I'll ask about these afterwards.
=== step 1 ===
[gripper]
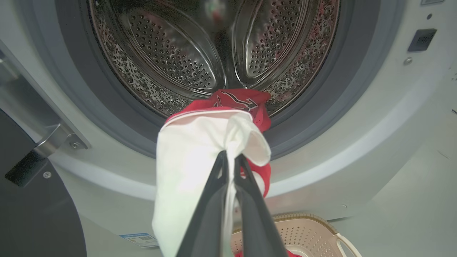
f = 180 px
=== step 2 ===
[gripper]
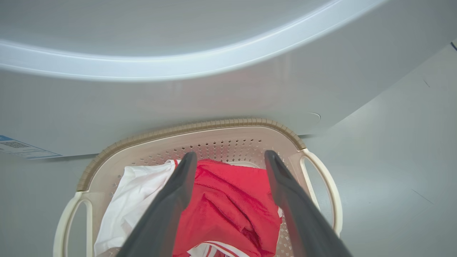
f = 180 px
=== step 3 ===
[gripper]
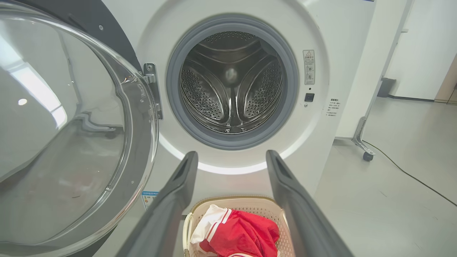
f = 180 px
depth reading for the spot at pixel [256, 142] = 430 millimeters.
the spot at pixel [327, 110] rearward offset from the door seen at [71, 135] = 172 millimeters.
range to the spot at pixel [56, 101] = 186 millimeters.
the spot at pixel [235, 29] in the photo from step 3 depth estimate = 320 millimeters.
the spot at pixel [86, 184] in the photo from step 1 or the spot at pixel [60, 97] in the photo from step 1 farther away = The spot at pixel [86, 184] in the photo from step 1.
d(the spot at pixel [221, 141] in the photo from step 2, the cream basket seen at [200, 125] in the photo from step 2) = 38 millimeters.
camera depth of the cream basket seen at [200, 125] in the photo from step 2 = 194 millimeters.
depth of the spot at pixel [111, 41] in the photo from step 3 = 254 millimeters.
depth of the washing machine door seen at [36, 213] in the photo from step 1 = 148 millimeters.
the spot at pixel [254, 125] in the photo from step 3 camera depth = 435 millimeters.
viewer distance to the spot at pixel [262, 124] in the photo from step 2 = 202 millimeters.
